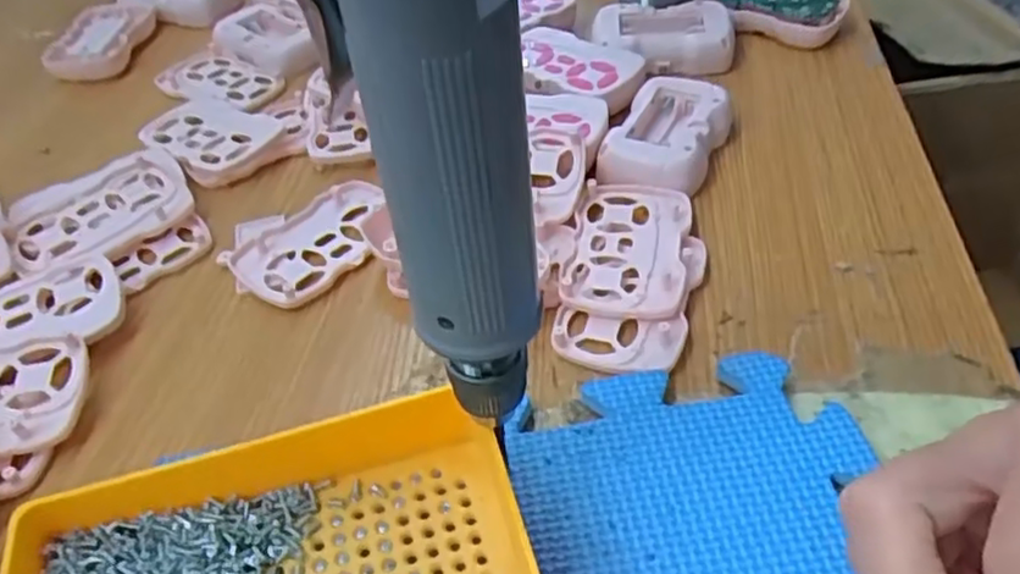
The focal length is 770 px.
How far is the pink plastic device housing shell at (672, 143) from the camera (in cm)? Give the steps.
Opposite edges: (603, 139), (727, 139)
True span ~ 6.6 cm
Span in the image = 727 - 603 = 124 px
Distance from the camera = focal length * true span / span in the image = 770 * 6.6 / 124 = 41.0 cm
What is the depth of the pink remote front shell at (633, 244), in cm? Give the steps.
Opposite edges: (625, 185), (625, 317)
True span ~ 6.2 cm
Span in the image = 317 - 185 = 132 px
Distance from the camera = focal length * true span / span in the image = 770 * 6.2 / 132 = 36.2 cm
